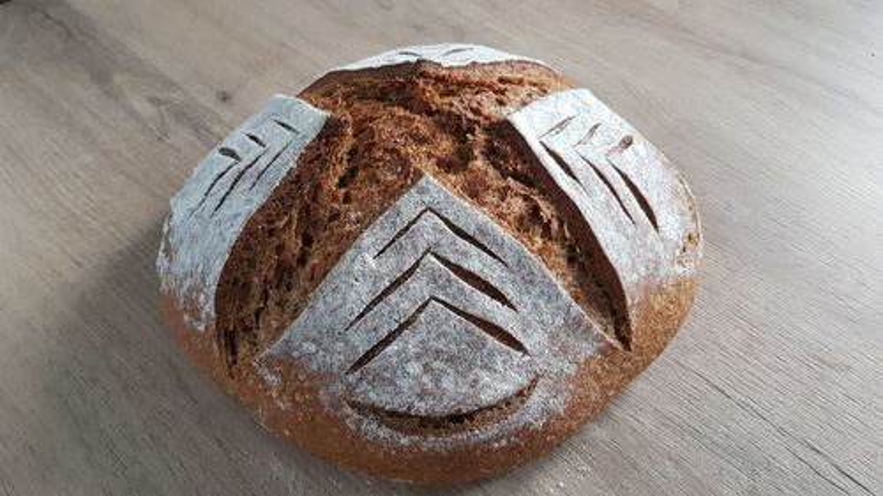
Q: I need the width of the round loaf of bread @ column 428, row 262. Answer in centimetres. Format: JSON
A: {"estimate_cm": 22.5}
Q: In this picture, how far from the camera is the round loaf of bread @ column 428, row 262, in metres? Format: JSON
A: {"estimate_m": 0.548}
